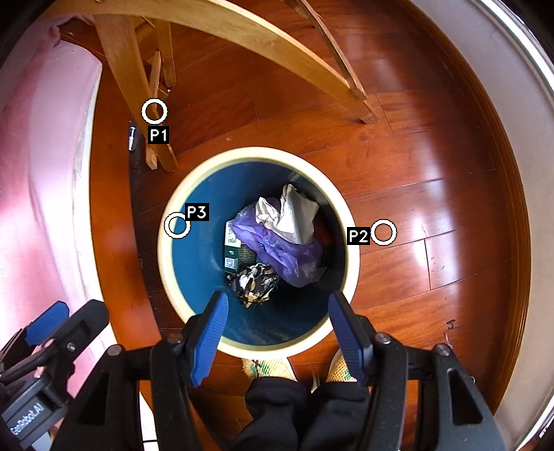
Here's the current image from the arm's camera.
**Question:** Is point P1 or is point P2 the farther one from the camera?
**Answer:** point P2

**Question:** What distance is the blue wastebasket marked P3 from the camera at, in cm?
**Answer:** 26.7 cm

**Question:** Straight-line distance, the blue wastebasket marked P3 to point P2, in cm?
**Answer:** 38.2 cm

